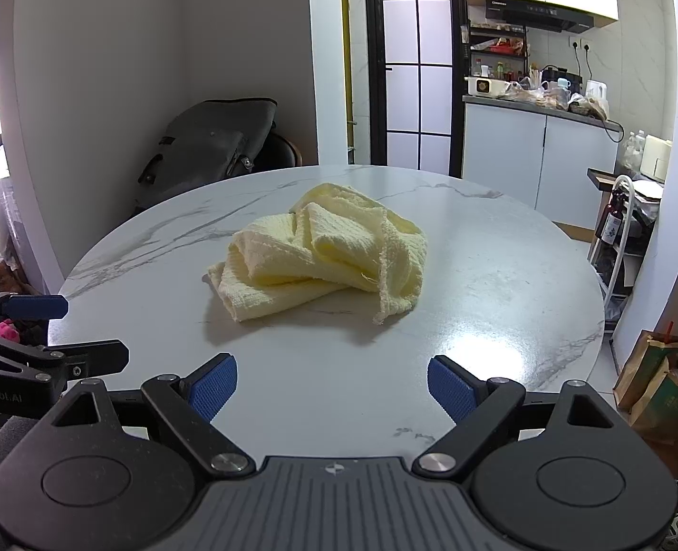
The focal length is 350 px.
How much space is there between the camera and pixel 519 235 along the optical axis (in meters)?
0.352

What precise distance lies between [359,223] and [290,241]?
0.062 m

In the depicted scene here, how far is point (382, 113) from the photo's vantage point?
247.3 cm

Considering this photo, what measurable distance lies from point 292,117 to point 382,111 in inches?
69.42

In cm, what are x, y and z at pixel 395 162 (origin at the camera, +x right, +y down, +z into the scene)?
(45.2, -89.5, 268.8)

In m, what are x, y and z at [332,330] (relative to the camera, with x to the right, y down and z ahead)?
(-0.005, 0.037, 0.233)

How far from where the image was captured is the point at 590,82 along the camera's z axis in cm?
152.9

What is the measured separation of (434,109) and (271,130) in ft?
6.036

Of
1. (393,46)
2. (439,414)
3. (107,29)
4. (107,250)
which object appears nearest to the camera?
(439,414)

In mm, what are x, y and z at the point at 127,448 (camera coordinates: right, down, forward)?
(-41, 34, 54)

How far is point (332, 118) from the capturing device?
1.043 m

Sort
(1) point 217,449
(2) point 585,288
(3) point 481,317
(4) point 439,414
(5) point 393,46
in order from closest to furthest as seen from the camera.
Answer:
(1) point 217,449
(4) point 439,414
(3) point 481,317
(2) point 585,288
(5) point 393,46

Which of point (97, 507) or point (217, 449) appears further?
point (217, 449)

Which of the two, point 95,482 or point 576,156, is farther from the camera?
point 576,156

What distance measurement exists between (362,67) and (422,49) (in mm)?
481

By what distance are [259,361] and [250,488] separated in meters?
0.164

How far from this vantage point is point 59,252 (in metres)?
0.718

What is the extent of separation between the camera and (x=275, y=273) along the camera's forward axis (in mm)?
252

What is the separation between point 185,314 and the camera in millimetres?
251

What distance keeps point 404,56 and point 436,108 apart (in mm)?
462

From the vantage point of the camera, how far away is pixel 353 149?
2685mm

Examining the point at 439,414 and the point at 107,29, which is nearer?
the point at 439,414

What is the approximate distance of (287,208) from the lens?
1.423 feet
